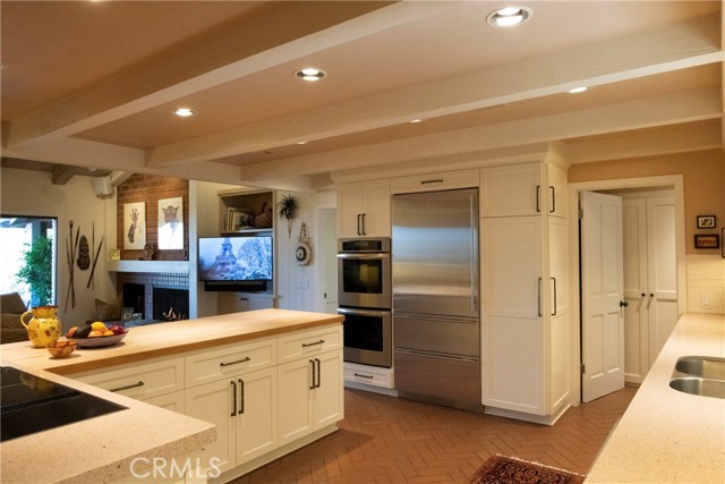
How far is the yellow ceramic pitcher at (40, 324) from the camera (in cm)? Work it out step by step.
Edges: (40, 306), (40, 348)
Real size ≈ 21.0 cm
Size in pixels = 348 − 306 = 42 px
Focal length ≈ 470 px
Depth = focal length × real size ÷ size in pixels = 470 × 21.0 ÷ 42 = 235.0 cm
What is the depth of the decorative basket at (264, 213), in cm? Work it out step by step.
Edges: (264, 202), (264, 228)
Real size ≈ 37.5 cm
Size in pixels = 228 − 202 = 26 px
Depth = focal length × real size ÷ size in pixels = 470 × 37.5 ÷ 26 = 677.9 cm
